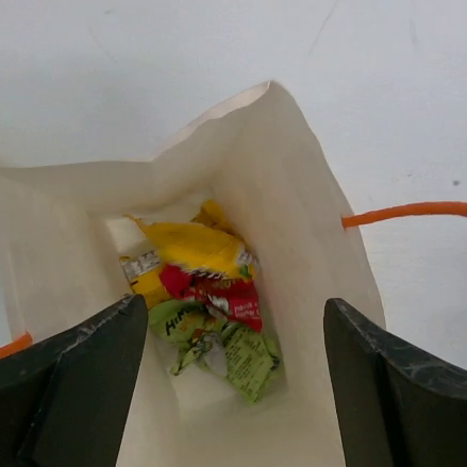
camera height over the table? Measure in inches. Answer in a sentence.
The camera is at 16.7 inches.
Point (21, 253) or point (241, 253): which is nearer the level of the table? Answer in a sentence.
It's point (241, 253).
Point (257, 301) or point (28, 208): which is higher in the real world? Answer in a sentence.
It's point (28, 208).
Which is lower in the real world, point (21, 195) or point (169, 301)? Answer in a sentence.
It's point (169, 301).
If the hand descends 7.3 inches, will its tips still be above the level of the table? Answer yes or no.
yes
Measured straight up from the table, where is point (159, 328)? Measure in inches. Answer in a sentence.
It's 0.8 inches up.
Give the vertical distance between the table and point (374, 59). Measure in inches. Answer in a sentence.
Its height is 0.0 inches.
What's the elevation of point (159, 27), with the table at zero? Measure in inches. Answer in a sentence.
It's 0.0 inches up.
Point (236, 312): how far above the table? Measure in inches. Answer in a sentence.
Its height is 1.4 inches.
